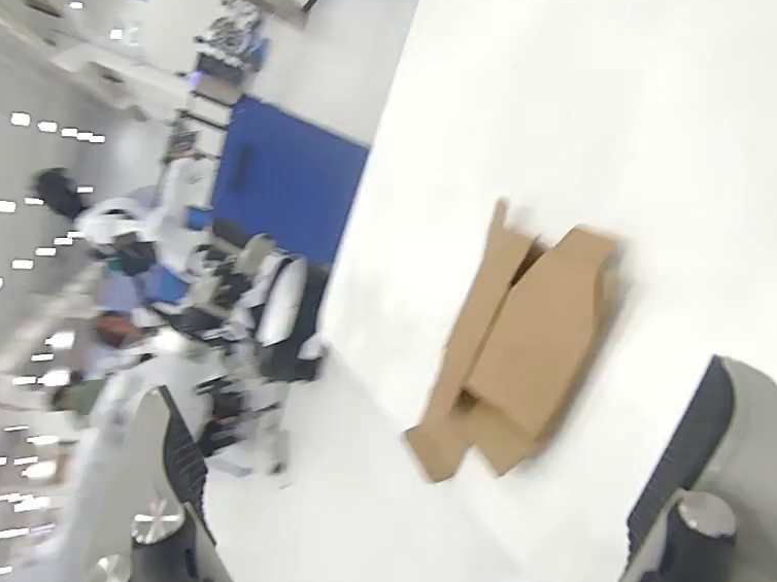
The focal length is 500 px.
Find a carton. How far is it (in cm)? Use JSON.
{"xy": [522, 344], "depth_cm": 33.8}
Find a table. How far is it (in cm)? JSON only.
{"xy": [713, 44], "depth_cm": 28.5}
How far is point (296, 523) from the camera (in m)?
2.582
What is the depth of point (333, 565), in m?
2.122
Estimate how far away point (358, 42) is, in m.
3.681
